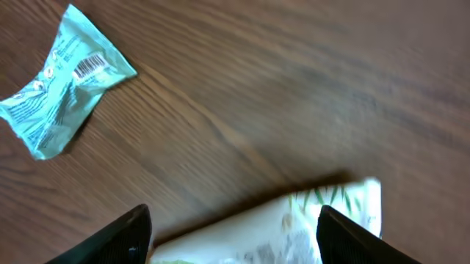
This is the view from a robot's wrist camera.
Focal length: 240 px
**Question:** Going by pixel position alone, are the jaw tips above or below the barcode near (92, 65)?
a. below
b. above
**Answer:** a. below

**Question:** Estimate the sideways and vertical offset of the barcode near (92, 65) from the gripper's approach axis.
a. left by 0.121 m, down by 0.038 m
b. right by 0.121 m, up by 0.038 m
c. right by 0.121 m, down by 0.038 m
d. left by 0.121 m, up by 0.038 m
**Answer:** d. left by 0.121 m, up by 0.038 m

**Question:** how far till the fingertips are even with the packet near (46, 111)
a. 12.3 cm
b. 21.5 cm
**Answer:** a. 12.3 cm

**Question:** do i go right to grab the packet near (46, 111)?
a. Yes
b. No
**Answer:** b. No

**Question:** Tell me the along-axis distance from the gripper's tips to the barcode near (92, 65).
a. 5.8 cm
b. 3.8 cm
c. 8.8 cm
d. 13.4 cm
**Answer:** d. 13.4 cm

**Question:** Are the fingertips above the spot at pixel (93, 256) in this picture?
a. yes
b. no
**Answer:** a. yes

